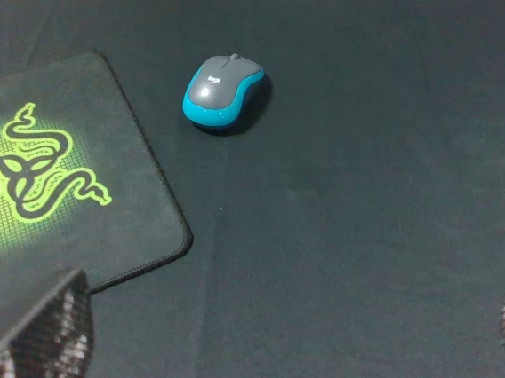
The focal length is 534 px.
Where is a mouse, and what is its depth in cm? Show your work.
Location: (221, 94)
Edge pixels: (195, 74), (244, 106)
Apparent span = sqrt((244 - 195)**2 + (106 - 74)**2) = 59 px
Actual span ~ 5.6 cm
Depth = focal length * actual span / apparent span = 534 * 5.6 / 59 = 50.7 cm
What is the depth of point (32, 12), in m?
0.639
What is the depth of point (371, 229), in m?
0.431
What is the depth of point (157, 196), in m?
0.456
